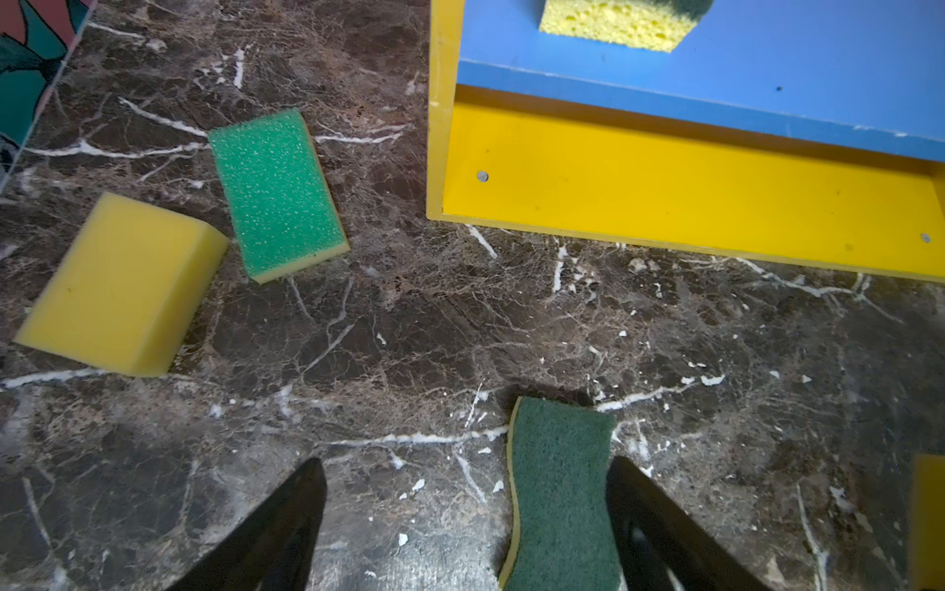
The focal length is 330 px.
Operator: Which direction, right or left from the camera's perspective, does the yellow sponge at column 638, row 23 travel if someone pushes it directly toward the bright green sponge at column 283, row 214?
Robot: Left.
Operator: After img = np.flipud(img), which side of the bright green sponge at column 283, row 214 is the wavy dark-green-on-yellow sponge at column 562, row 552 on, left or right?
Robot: Right.
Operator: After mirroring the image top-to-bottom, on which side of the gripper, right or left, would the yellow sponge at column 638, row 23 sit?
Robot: Right.
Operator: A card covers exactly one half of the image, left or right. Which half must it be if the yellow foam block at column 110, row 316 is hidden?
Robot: Left.
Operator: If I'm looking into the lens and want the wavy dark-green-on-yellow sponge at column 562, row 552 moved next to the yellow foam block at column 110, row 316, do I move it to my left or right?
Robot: Right.
